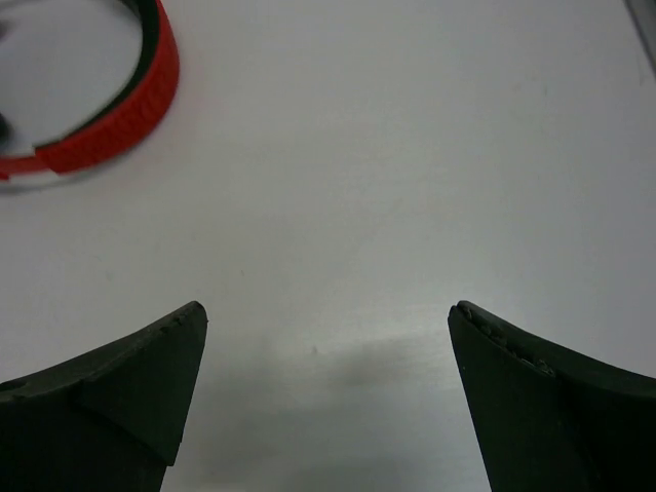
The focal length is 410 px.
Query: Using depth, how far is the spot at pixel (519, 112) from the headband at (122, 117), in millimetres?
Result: Approx. 250 mm.
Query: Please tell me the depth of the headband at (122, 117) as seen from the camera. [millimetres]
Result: Approx. 246 mm.
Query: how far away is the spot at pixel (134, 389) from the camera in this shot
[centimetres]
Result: Approx. 9.4 cm.
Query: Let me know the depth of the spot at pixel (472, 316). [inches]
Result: Approx. 5.0 in.
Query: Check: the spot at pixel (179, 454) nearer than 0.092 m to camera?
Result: Nope.
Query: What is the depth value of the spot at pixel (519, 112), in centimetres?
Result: Approx. 25.8 cm.
